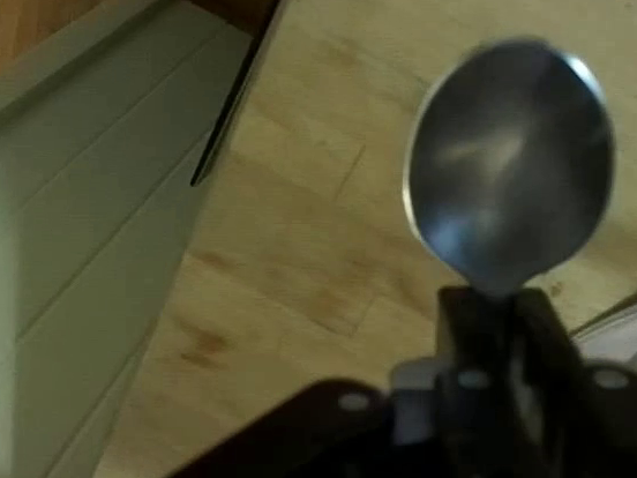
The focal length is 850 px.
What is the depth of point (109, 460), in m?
0.364
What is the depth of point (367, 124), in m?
0.245
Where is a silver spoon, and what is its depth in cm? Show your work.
Pixel: (506, 186)
Edge pixels: (427, 247), (594, 80)
Size in the image = sqrt((594 - 427)**2 + (247 - 80)**2) = 236 px
Actual size ~ 4.3 cm
Depth = focal length * actual size / size in the image = 850 * 4.3 / 236 = 15.5 cm
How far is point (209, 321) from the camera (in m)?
0.304
